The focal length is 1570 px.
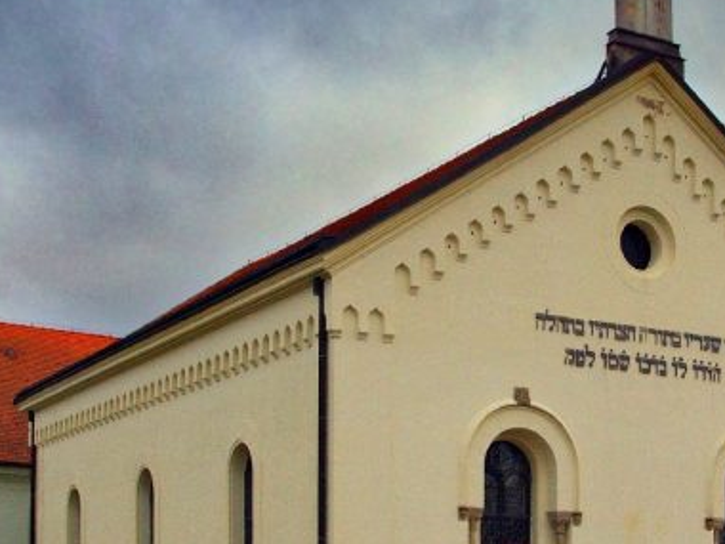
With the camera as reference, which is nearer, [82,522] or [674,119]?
[674,119]

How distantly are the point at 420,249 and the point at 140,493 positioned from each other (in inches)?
299

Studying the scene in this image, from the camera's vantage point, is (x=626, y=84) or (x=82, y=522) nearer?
(x=626, y=84)

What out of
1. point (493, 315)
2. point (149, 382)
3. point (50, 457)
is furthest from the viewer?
point (50, 457)

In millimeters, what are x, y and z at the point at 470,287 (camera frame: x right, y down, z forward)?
(1243, 174, 18061)

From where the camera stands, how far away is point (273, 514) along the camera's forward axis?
724 inches

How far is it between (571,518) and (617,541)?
30.4 inches

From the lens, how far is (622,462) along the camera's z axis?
737 inches

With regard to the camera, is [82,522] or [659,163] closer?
[659,163]

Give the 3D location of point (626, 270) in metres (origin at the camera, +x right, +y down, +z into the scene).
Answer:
(3.26, -0.03, 19.20)

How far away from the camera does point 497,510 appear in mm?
18140

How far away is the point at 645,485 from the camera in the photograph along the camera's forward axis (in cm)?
1882

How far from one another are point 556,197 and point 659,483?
3742 mm

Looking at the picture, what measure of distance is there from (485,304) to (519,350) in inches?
27.3

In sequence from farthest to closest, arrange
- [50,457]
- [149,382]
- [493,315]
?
[50,457] > [149,382] > [493,315]

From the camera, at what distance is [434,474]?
17.5 metres

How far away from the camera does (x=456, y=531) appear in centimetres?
1750

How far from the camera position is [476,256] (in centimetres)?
1815

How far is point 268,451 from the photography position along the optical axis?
1860cm

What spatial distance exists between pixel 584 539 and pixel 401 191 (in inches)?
250

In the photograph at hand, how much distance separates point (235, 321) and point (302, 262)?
8.40 ft

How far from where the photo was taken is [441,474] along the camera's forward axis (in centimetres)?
1751

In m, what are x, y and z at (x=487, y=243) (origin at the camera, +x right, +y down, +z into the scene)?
(1.46, -0.34, 18.25)
